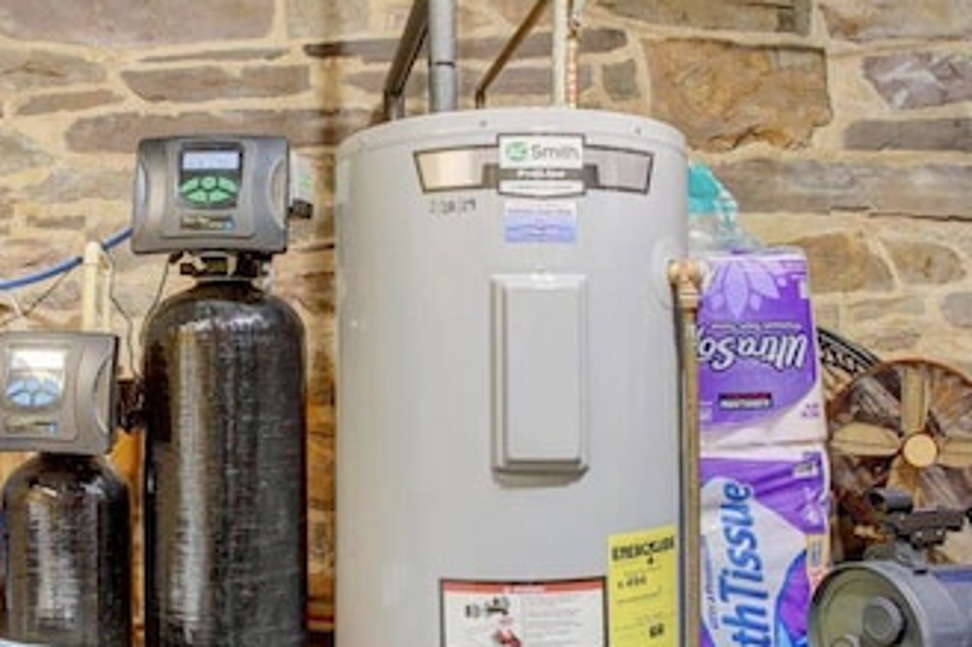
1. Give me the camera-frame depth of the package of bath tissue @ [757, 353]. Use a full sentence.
From the lens, the package of bath tissue @ [757, 353] is about 1.750 m away.
